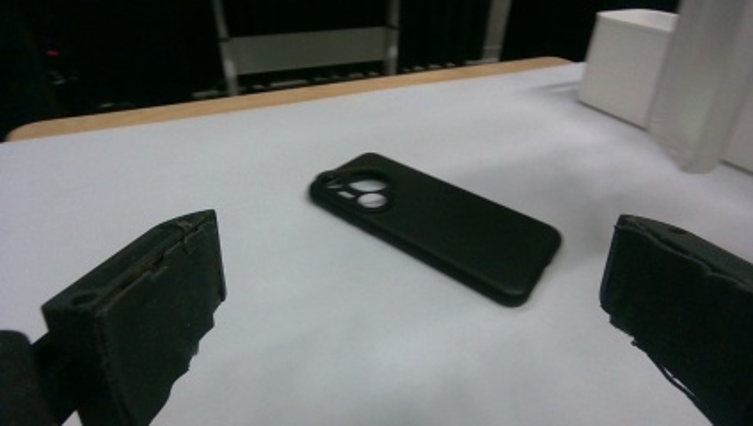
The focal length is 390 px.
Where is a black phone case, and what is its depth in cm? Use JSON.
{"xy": [435, 220], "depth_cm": 24.9}
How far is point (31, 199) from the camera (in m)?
0.266
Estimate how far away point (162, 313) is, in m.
0.067
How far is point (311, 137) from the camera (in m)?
0.360
